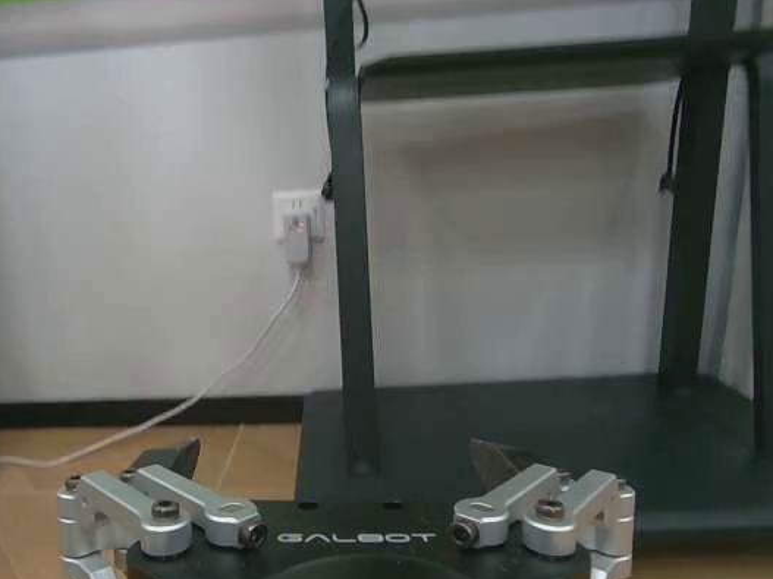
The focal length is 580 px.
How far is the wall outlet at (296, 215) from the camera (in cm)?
100.9
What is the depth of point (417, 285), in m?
1.028
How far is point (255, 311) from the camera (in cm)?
106.4
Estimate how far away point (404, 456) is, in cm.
78.6
